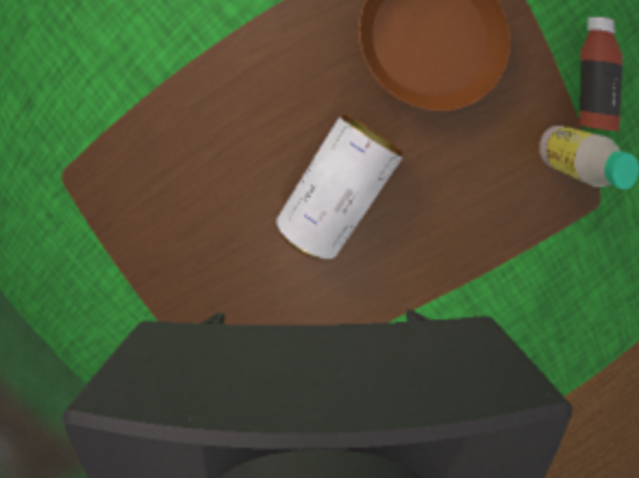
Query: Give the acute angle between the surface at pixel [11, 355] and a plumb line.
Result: Roughly 0 deg
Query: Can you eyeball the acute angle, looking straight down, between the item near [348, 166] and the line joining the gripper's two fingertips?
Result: Roughly 58 deg
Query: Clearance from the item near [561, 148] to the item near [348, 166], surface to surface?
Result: Roughly 157 millimeters
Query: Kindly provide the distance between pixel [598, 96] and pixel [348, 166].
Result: Roughly 262 millimeters
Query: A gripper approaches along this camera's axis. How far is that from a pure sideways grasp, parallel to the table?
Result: Roughly 68 deg
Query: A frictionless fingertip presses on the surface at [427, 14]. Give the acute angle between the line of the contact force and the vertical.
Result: Roughly 0 deg
